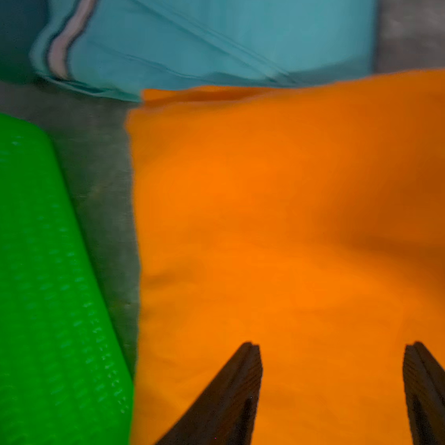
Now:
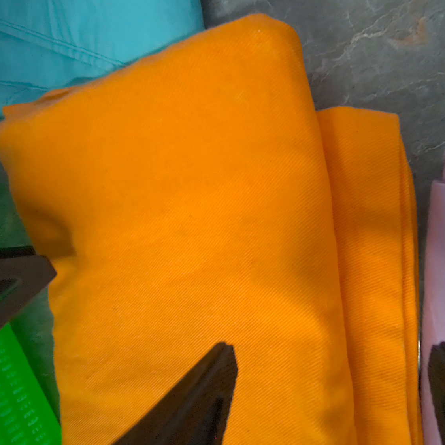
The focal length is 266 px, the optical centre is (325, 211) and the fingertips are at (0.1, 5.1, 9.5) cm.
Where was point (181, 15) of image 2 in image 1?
[361, 34]
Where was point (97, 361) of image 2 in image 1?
[191, 369]
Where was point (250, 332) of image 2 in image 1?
[383, 390]
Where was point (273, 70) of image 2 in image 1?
out of view
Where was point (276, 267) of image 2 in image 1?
[436, 333]
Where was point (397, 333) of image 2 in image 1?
out of view
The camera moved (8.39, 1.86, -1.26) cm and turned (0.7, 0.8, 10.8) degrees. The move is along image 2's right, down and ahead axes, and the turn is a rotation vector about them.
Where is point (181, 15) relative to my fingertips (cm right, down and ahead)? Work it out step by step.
Match in image 1: (361, 34)
Lens distortion: small
Corrected for the turn = (361, 34) rotated by (-0.7, -0.8, -10.8) degrees = (324, 36)
Shift in x = 324 - 181 = 143 px
Pixels from centre = 324 - 325 = -1 px
Depth = (focal length * move right - pixels from centre * move ahead) / shift = (266 * 8.39 - (-1) * (-1.26)) / 143 = (2231.74 - 1.26) / 143 = 2230.48 / 143 = 15.6 cm
Right of the camera ≈ -8.5 cm
Down from the camera ≈ -10.8 cm
From the fingertips = (right, down, depth) - fingertips = (-8.5, -10.8, 15.6) - (0.1, 5.1, 9.5) = (-8.6, -15.9, 6.1) cm
Would the fingertips close on that exact spot? no
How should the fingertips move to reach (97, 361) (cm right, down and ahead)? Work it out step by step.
Match in image 1: (191, 369)
Lens distortion: small
Corrected for the turn = (191, 369) rotated by (-0.7, -0.8, -10.8) degrees = (218, 398)
Shift in x = 218 - 97 = 121 px
Pixels from centre = 218 - 325 = -107 px
Depth = (focal length * move right - pixels from centre * move ahead) / shift = (266 * 8.39 - (-107) * (-1.26)) / 121 = (2231.74 - 134.82) / 121 = 2096.92 / 121 = 17.3 cm
Right of the camera ≈ -14.9 cm
Down from the camera ≈ 9.1 cm
From the fingertips = (right, down, depth) - fingertips = (-14.9, 9.1, 17.3) - (0.1, 5.1, 9.5) = (-15.0, 4.0, 7.8) cm
Would the fingertips close on that exact spot? no
